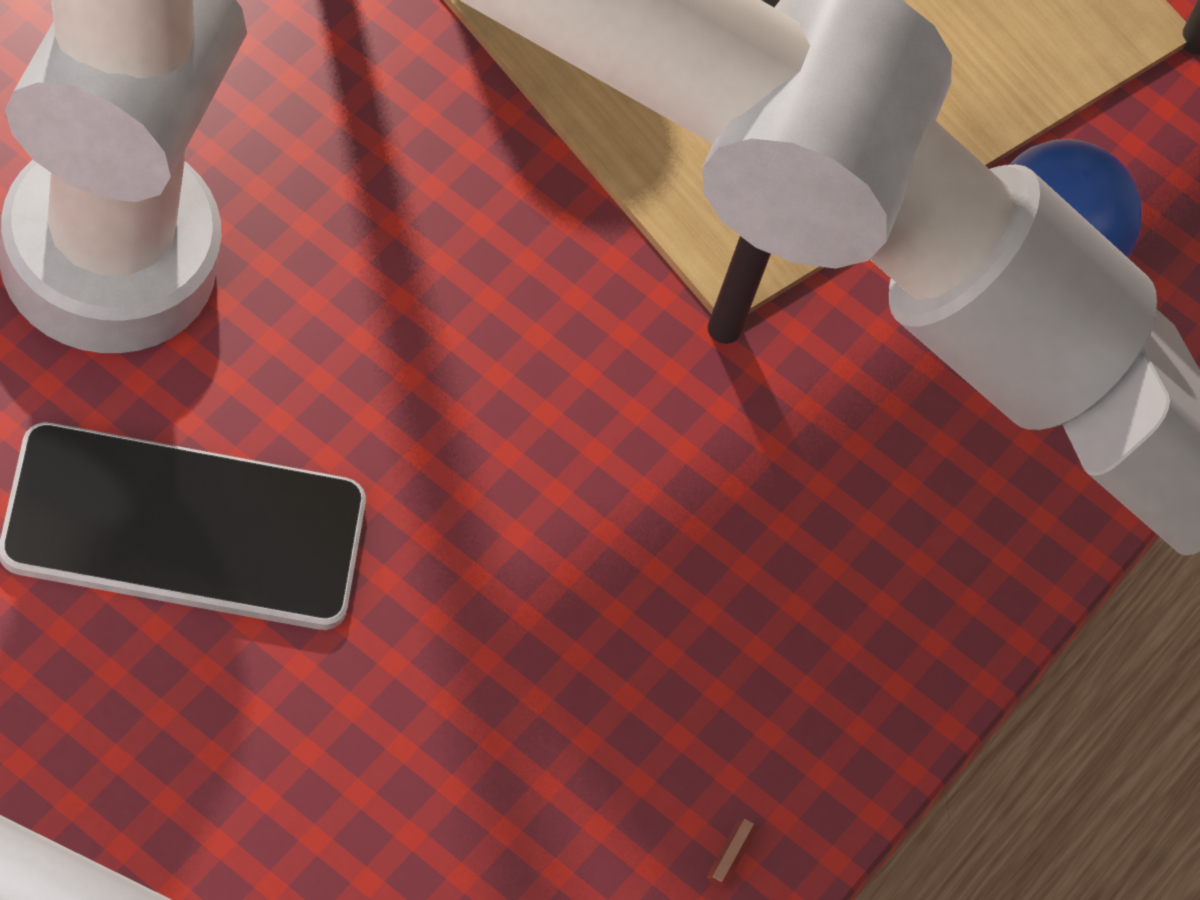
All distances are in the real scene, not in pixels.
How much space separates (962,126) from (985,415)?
0.148 meters

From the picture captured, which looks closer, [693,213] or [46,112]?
[46,112]

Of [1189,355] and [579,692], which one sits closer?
[1189,355]

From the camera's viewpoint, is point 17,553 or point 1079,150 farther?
point 1079,150

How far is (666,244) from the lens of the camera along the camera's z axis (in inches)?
67.18

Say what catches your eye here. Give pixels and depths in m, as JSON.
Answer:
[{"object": "phone", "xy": [183, 526], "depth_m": 1.597}]

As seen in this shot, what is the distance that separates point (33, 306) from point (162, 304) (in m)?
0.055

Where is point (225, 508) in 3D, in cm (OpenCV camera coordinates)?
(-15.5, 2.4, 160.5)

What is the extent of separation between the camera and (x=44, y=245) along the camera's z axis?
1.620 m

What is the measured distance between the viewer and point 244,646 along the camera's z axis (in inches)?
62.40

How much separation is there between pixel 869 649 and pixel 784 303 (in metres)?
0.170

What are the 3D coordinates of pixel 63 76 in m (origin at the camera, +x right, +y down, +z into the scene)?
(-0.206, -0.143, 1.491)

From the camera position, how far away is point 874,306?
171.5cm

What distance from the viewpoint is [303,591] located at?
5.223 ft

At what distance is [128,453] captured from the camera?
1.610m

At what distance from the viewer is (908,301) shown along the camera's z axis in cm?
142.7

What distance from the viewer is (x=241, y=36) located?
154.7cm

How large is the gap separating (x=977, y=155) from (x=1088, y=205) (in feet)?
0.295
